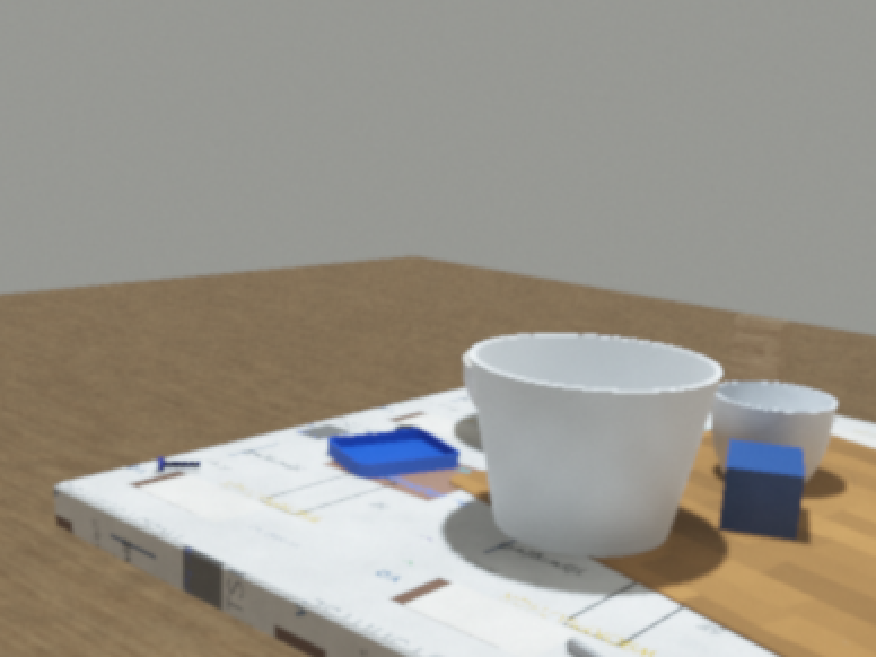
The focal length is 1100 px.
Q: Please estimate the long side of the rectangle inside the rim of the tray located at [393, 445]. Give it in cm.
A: about 6.8 centimeters
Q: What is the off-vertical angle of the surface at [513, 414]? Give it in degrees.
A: about 11°
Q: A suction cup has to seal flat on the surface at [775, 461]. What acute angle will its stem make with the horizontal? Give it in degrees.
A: about 89°
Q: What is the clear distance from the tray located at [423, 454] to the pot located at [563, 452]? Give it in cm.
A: about 6.5 centimeters
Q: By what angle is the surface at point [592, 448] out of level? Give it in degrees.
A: about 79°
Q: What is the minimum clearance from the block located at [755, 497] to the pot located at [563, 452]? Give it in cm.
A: about 2.0 centimeters
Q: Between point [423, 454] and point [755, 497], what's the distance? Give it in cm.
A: about 22.3 centimeters
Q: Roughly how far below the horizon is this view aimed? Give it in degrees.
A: about 11°
